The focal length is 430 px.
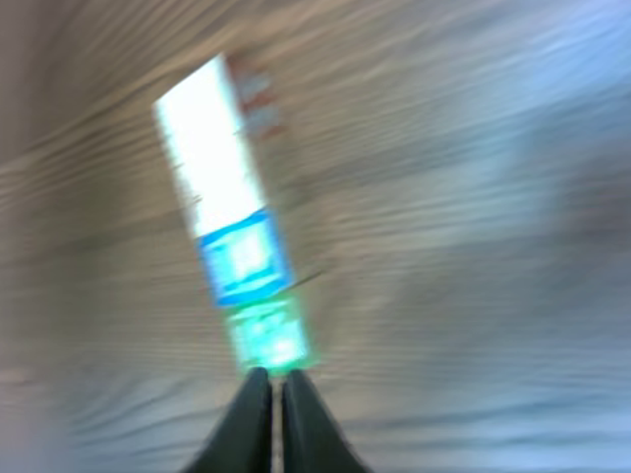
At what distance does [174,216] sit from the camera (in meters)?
0.217

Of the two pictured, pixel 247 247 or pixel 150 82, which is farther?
pixel 150 82

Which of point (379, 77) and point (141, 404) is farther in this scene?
point (141, 404)

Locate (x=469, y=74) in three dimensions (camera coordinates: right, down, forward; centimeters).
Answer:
(5.0, -5.2, 14.3)

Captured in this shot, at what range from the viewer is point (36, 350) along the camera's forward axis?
309mm

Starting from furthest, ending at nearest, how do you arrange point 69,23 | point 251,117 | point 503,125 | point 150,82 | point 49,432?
point 49,432 > point 69,23 > point 150,82 > point 251,117 > point 503,125

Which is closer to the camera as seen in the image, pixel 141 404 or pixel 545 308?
pixel 545 308

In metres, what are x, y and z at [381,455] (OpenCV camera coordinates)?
(0.027, 0.090, 0.180)

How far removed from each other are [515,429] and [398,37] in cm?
14.1

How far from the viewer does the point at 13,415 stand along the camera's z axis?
347 millimetres

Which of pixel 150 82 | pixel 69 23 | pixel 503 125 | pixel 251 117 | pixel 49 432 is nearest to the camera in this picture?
pixel 503 125

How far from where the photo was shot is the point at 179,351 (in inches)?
9.05

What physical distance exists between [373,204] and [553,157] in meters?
0.059

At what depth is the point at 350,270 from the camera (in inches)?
6.85

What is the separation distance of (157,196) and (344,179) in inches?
4.25

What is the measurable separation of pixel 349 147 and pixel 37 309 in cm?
27.0

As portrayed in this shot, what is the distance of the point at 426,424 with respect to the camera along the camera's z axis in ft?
0.552

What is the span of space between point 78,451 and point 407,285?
0.286 metres

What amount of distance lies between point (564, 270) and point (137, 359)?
0.733 feet

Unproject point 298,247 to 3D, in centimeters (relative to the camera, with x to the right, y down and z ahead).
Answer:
(-0.7, 0.4, 18.4)

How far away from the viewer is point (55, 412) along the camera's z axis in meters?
0.309

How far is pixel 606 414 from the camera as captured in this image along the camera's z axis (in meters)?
0.140

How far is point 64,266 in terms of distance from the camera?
27.4 cm
